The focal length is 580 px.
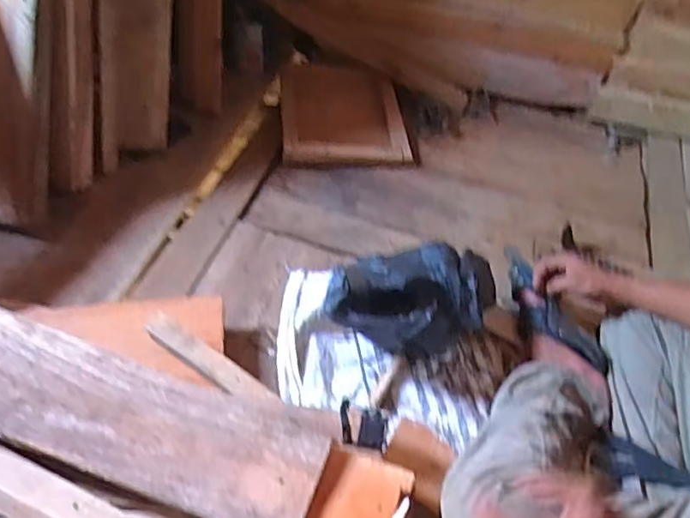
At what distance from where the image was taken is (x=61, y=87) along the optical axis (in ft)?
3.197

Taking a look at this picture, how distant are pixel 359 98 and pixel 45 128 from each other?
2.166ft

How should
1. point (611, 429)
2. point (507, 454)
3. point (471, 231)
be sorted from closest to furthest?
point (507, 454) < point (611, 429) < point (471, 231)

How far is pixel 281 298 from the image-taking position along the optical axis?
3.328ft

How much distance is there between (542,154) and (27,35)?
1.053 metres

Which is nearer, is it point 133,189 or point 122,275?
point 122,275

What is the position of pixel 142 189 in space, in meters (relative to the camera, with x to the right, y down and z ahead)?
(-0.405, -0.138, 1.157)

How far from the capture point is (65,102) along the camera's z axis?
3.272ft

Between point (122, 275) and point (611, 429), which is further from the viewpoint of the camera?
point (122, 275)

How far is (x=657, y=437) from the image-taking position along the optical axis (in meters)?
0.823

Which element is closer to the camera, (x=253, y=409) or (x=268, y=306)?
(x=253, y=409)

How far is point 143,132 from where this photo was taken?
116.6 cm

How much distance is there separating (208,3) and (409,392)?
33.53 inches

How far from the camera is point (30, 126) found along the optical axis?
37.68 inches

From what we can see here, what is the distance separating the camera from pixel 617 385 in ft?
2.931

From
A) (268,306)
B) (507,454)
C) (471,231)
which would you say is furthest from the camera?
(471,231)

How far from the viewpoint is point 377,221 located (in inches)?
45.52

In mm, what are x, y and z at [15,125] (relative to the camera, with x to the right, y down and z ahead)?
(-542, -220, 952)

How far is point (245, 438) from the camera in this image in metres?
0.697

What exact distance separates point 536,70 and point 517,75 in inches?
1.71

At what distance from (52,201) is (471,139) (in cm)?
88.6

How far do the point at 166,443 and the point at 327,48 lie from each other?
1.043m

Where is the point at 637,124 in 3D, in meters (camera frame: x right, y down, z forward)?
(0.715, -0.328, 1.411)
